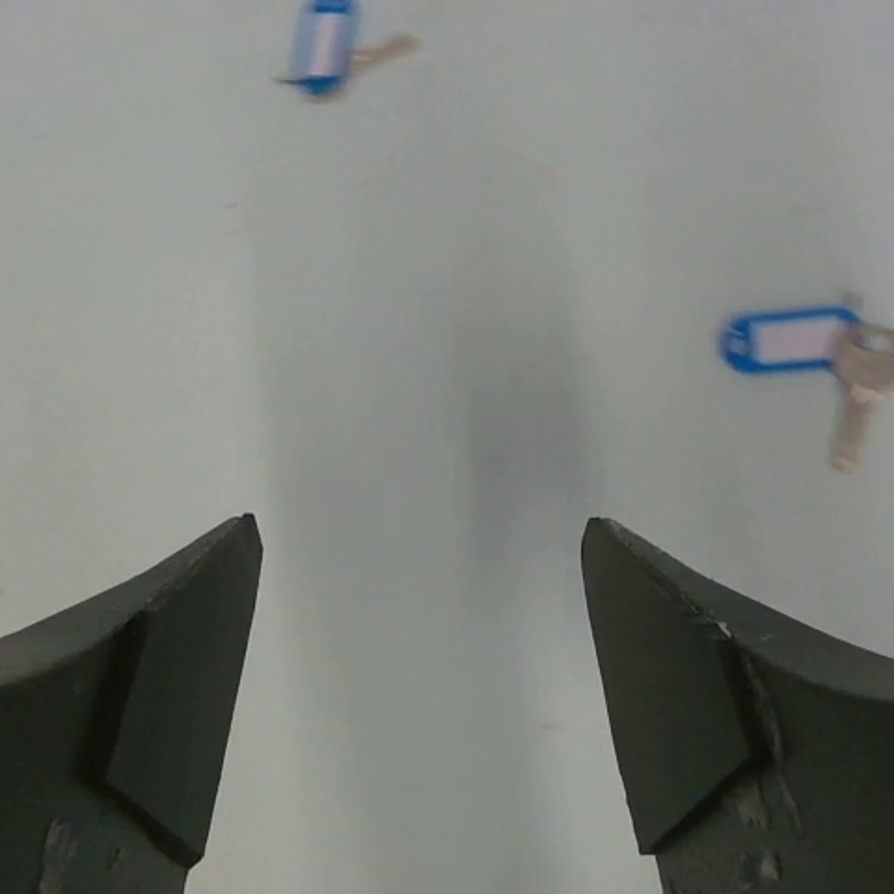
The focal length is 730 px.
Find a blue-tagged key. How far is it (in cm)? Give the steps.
Position in the image: (766, 343)
Edge pixels: (721, 346), (836, 336)
Size in the image = sqrt((836 - 721)^2 + (346 - 336)^2) = 115 px
Physical size ≈ 4.0 cm
Distance from the camera = focal length * physical size / size in the image = 730 * 4.0 / 115 = 25.4 cm
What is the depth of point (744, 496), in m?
0.269
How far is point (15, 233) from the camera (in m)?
0.367
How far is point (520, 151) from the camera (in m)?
0.303
